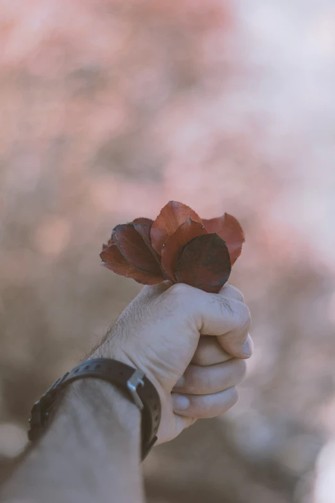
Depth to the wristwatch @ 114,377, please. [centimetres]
42.0 cm.
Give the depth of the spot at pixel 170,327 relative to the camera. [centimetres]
44.4 cm.
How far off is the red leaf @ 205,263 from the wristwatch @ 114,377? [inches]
3.7 in.
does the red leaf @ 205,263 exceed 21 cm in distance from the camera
Yes.
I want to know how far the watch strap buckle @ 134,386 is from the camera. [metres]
0.418 m.
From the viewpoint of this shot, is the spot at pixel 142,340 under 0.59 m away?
Yes.
